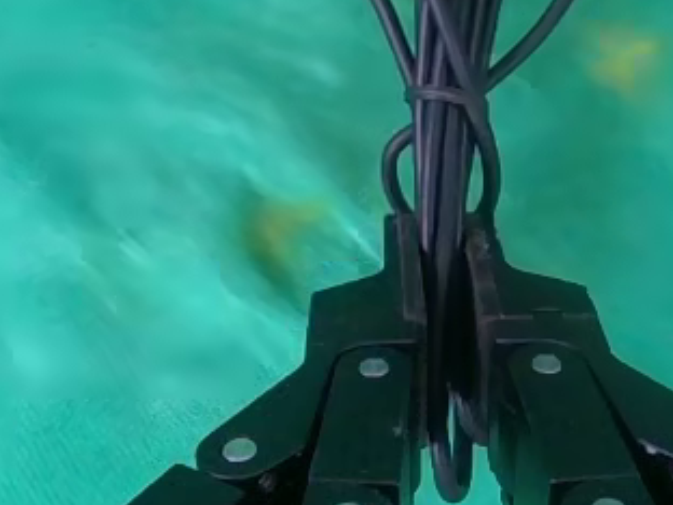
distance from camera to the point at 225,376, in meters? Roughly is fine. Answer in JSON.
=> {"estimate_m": 0.18}
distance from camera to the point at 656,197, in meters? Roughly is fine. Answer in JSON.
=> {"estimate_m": 0.19}
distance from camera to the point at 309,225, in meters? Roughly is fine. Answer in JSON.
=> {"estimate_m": 0.18}
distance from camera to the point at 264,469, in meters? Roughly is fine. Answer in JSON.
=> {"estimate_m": 0.10}
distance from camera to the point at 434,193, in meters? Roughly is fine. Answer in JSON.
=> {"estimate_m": 0.14}
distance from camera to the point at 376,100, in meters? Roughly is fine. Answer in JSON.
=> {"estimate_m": 0.18}
